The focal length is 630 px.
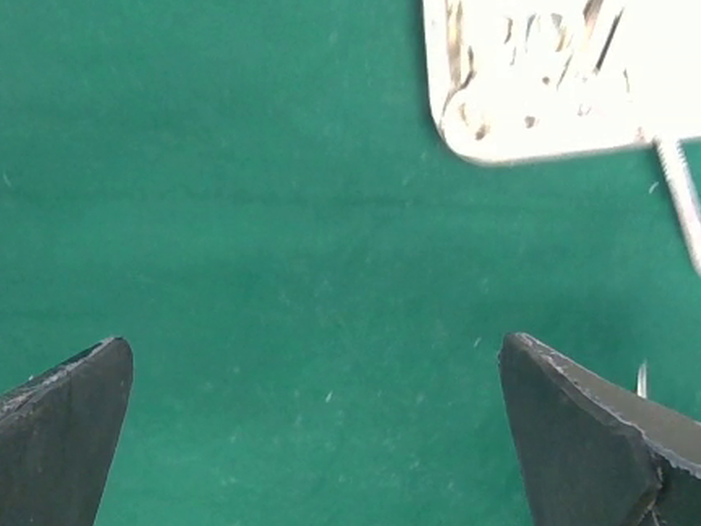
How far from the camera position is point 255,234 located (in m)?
0.29

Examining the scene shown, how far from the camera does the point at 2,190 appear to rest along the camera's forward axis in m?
0.26

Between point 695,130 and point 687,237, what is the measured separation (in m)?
0.06

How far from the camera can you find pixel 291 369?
0.30m

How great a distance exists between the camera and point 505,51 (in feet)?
0.98

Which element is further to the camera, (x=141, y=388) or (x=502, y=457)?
(x=502, y=457)

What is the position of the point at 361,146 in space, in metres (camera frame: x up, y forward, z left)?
(0.054, 0.292, -0.005)

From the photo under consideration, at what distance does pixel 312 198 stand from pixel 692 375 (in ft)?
0.82

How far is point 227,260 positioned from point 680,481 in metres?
0.23

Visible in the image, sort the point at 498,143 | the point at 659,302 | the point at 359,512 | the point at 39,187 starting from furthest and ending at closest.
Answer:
the point at 659,302 > the point at 359,512 > the point at 498,143 > the point at 39,187

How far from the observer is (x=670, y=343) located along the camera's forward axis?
0.36 metres

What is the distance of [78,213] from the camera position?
26.7 centimetres

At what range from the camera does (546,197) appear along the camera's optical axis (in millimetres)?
322

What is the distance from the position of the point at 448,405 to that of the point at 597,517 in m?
0.24

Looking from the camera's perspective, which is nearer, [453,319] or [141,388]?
[141,388]

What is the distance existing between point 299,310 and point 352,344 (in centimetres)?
3.2

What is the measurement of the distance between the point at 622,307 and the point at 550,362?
0.25 m

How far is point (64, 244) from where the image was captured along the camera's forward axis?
26.8cm

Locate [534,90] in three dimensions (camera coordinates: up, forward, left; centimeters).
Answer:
(8.5, 30.6, -9.0)

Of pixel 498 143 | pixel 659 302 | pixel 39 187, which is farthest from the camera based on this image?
pixel 659 302

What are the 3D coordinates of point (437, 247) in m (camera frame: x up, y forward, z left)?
(0.008, 0.312, -0.043)

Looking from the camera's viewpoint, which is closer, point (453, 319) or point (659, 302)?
point (453, 319)

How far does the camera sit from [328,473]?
1.053 feet
